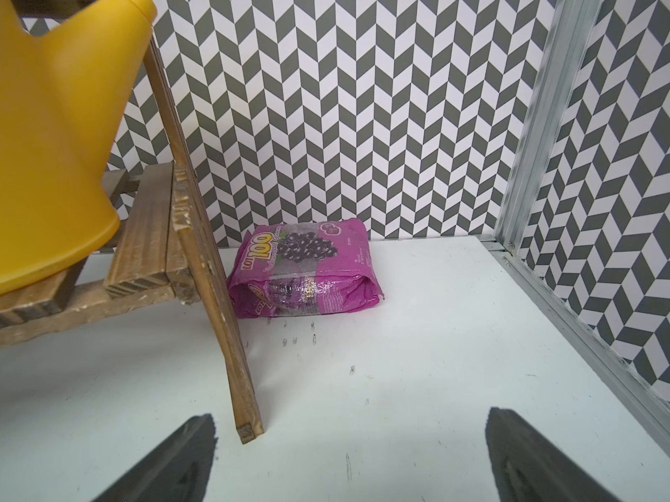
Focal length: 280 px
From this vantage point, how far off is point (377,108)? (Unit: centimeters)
39.8 cm
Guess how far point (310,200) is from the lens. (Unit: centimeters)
45.9 cm
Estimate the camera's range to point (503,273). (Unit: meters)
0.406 m
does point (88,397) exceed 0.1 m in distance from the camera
yes
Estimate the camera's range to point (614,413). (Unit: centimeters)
23.5 cm
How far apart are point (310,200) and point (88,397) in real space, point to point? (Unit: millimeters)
347 mm
